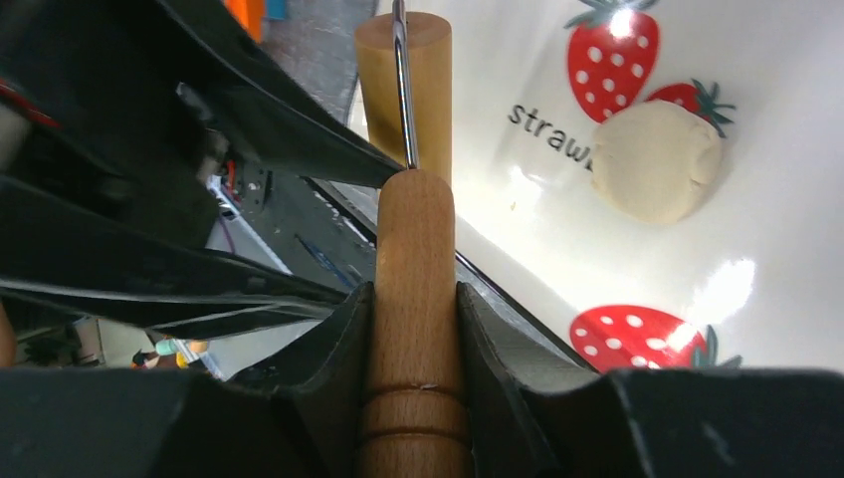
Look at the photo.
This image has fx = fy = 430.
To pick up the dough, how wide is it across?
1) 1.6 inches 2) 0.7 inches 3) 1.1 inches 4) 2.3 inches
4

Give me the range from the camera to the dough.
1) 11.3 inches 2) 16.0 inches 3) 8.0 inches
3

